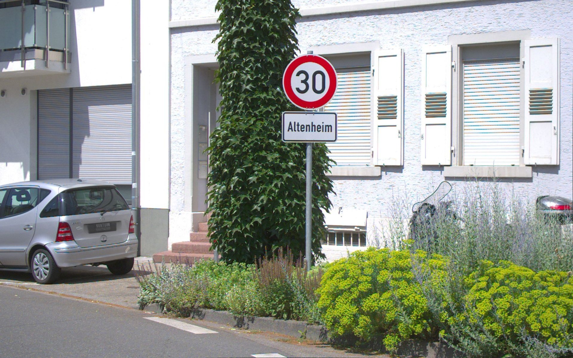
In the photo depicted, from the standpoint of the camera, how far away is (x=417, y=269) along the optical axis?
8.55 m

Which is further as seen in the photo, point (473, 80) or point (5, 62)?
point (5, 62)

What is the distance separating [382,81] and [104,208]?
494 cm

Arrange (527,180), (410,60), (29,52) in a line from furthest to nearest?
(29,52) > (410,60) > (527,180)

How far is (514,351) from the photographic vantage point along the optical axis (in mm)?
8145

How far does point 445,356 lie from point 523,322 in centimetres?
94

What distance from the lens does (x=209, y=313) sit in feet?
37.2

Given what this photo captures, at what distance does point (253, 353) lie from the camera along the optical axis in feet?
30.5

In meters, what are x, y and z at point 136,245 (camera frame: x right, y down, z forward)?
(-2.33, 1.10, 16.11)

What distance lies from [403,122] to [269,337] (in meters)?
6.98

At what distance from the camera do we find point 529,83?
15501 millimetres

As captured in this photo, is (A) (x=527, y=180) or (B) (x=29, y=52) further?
(B) (x=29, y=52)

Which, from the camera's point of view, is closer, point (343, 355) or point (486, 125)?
point (343, 355)

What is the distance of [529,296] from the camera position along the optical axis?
26.8 ft

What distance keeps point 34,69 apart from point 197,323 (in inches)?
400

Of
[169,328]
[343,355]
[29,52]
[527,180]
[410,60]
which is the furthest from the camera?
[29,52]

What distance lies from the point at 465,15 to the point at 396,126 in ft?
6.75

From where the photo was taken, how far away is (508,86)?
15.8m

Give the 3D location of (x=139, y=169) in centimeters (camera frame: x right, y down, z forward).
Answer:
(-282, -12, 1986)

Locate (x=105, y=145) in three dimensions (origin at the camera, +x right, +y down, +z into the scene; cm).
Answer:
(-356, -59, 2034)

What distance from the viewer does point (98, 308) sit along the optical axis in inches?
501

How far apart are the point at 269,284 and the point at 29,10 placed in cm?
1488

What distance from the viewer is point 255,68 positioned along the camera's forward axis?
11.9 meters
